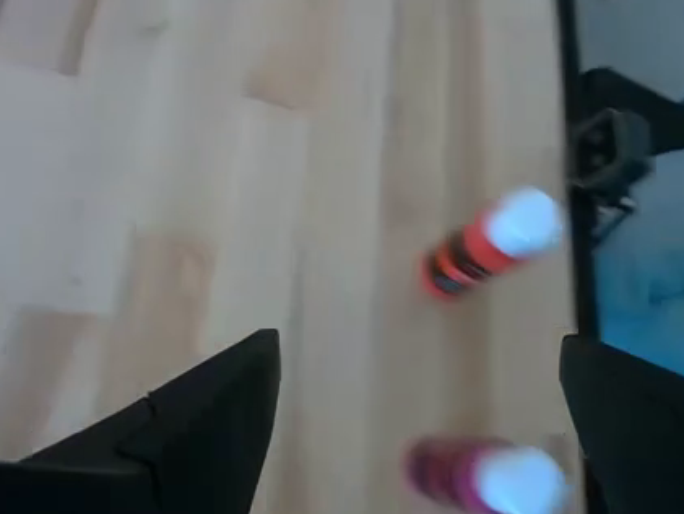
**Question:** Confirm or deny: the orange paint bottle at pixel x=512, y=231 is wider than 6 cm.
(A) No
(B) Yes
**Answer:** A

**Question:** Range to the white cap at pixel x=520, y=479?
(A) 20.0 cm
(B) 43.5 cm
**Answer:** A

